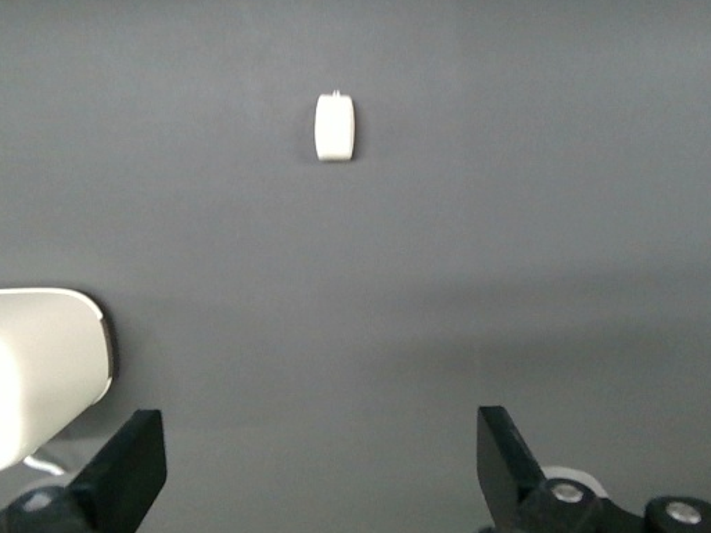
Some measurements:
Tool tip moves 0.2m along its heading. Still short of the small off-white bun afterwards? Return a boolean.

True

What advance is still needed to bring the fingertips level with the white toaster in m? Number only.

0.266

Which way, and how far, should the hand shift sideways to be centered on the white toaster in m?

left 0.278

